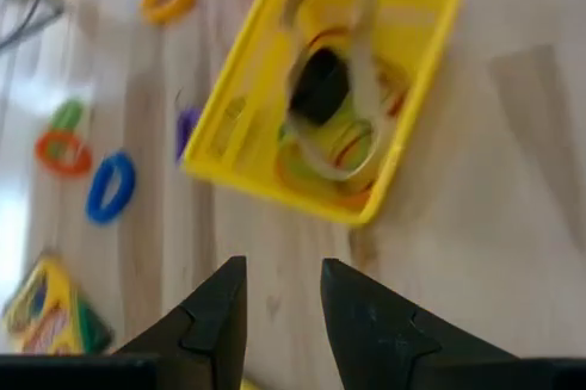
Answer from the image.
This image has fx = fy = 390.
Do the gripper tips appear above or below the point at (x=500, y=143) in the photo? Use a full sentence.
The gripper tips appear below the point at (x=500, y=143) in the photo.

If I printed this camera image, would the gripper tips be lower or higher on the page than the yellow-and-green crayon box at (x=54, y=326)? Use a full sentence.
The gripper tips are higher in the camera image.

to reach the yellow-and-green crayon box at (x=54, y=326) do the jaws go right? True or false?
false

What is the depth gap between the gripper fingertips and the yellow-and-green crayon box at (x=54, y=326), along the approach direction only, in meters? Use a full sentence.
Depth-wise, along the approach, the yellow-and-green crayon box at (x=54, y=326) lies in front of the fingers by 0.144 meters.

